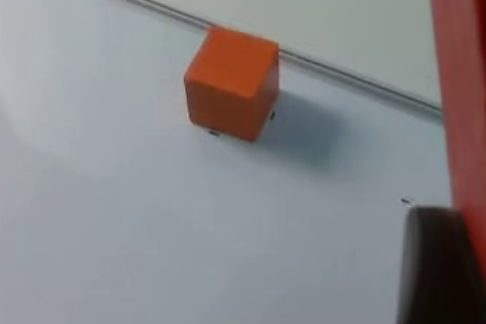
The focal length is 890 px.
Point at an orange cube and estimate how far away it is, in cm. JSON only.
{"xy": [232, 75], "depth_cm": 57.3}
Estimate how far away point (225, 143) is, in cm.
60.4
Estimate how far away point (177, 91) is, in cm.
63.3
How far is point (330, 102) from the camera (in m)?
0.62
